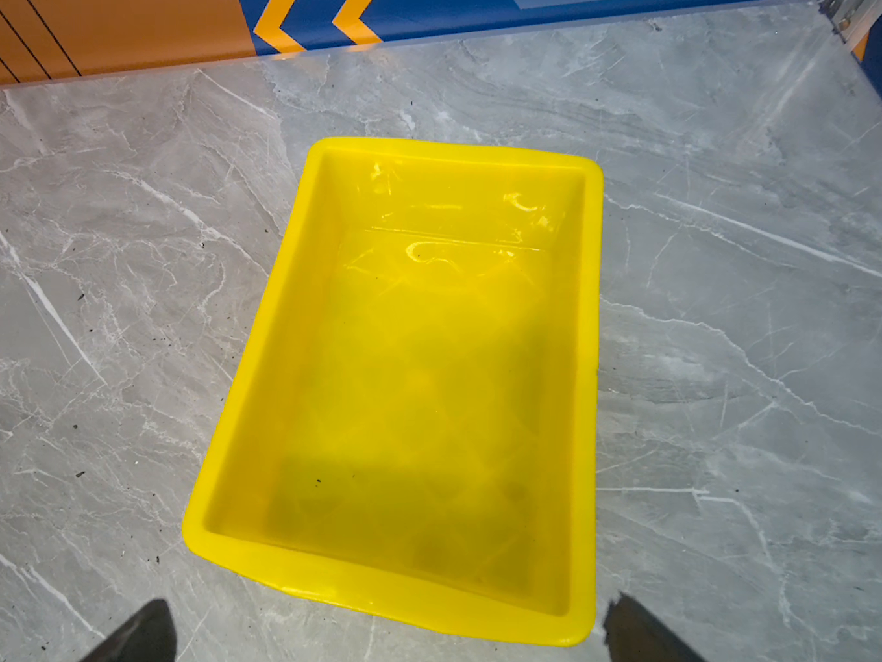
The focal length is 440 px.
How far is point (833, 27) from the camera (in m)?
0.386
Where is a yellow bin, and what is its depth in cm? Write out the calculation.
Pixel: (246, 371)
Opposite edges: (385, 618), (420, 141)
Apparent span = sqrt((420 - 385)^2 + (618 - 141)^2) = 478 px
Real span ≈ 24.6 cm
Depth = focal length * real span / apparent span = 440 * 24.6 / 478 = 22.6 cm
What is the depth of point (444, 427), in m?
0.275
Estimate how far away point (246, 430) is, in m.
0.224
